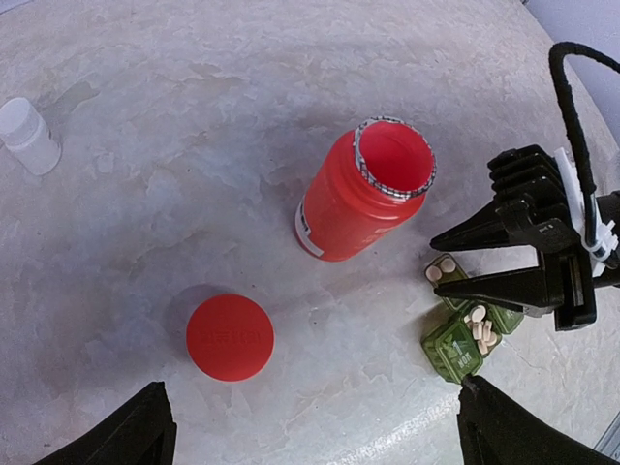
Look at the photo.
<question>If this image were projected onto a thin translucent screen, which side of the red plastic bottle located at (371, 183) would the small white bottle located at (24, 131) seem to be on, left or right, to someone standing beside the projector?
[a] right [b] left</question>
<answer>b</answer>
<question>From the camera's view, which side of the small white bottle located at (24, 131) faces away from the red plastic bottle located at (371, 183), left or right, so a sideways reach there won't hit the red plastic bottle located at (371, 183)?
[a] right [b] left</question>
<answer>b</answer>
